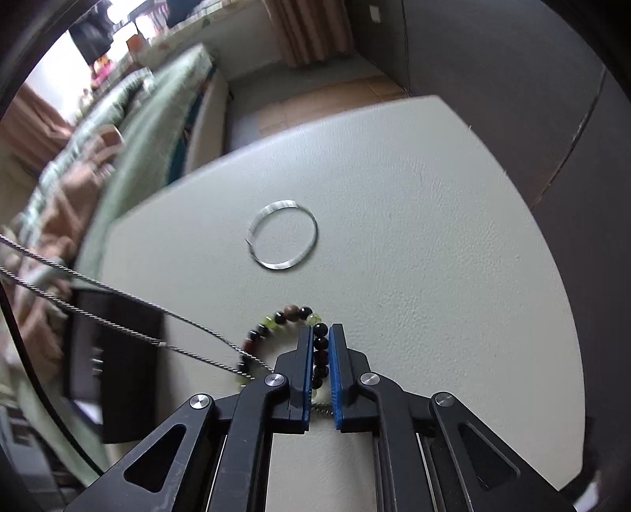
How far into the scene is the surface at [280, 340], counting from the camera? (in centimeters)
14 cm.
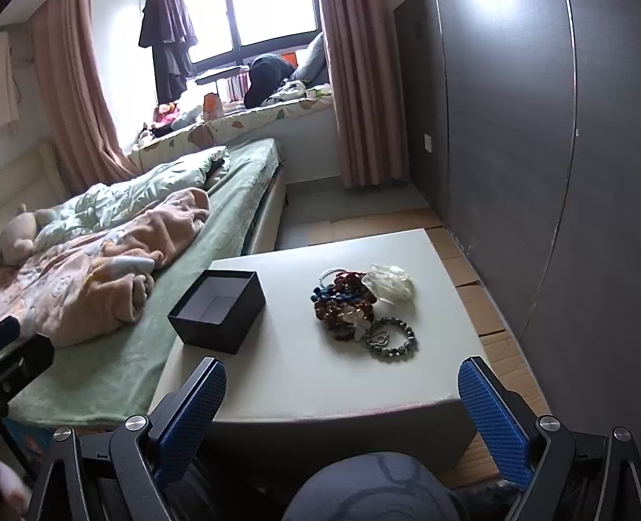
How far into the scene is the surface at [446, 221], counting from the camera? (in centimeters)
134 cm.
